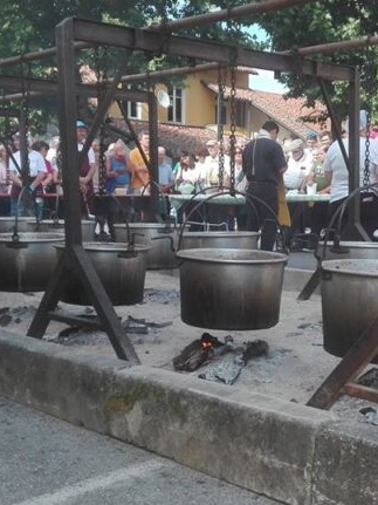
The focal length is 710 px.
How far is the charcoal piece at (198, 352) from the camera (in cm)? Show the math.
Edges: (175, 370), (218, 337)
Physical size ≈ 34.6 cm
Size in the image = √((218 - 175)² + (370 - 337)²) = 54 px
Depth = focal length · physical size / size in the image = 710 · 34.6 / 54 = 454.9 cm
